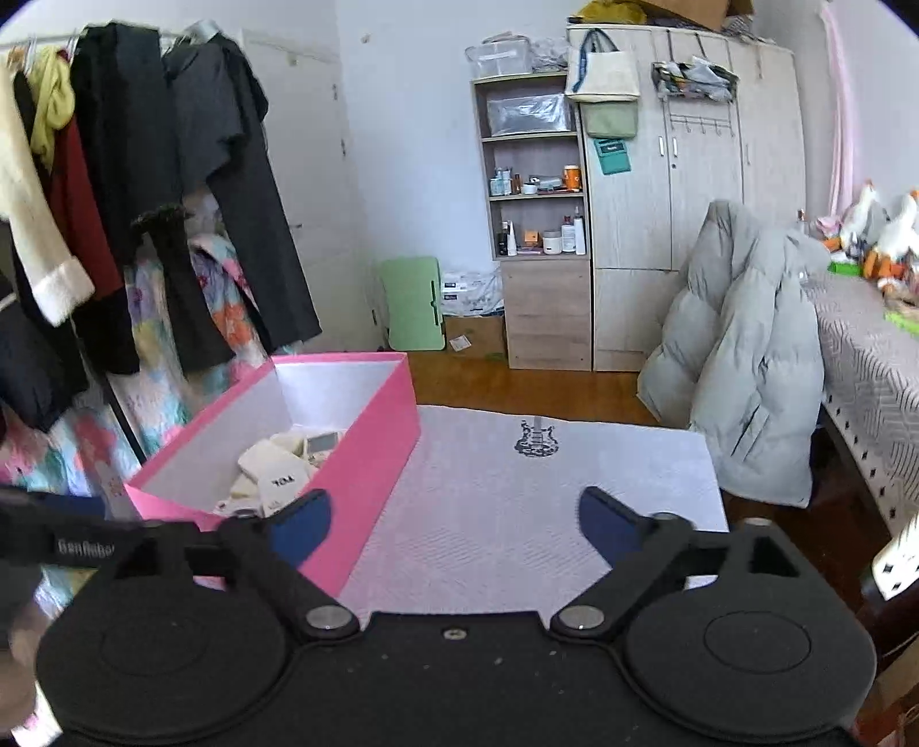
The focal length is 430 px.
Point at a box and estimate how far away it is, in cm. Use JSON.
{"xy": [470, 335], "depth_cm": 241.3}
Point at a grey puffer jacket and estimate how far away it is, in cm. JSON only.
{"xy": [735, 372], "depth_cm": 69.2}
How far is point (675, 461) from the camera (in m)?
0.42
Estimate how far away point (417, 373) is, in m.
2.41
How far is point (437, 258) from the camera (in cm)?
240.4
